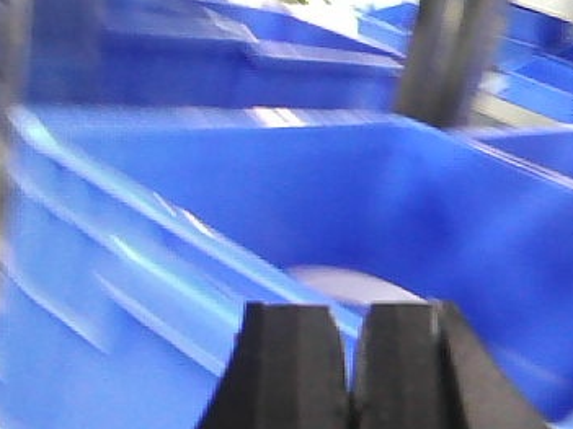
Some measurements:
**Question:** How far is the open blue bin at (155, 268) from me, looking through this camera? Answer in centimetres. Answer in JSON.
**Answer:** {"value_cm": 35.0}

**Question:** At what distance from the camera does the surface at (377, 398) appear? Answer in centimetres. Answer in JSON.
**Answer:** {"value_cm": 9.4}

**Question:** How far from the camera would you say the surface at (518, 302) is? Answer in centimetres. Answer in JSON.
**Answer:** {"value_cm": 69.4}

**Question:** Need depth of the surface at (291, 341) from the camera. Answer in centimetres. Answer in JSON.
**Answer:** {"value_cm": 10.3}

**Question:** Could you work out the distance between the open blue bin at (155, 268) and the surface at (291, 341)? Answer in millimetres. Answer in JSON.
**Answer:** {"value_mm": 254}

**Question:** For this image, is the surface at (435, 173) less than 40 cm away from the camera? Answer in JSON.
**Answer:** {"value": false}

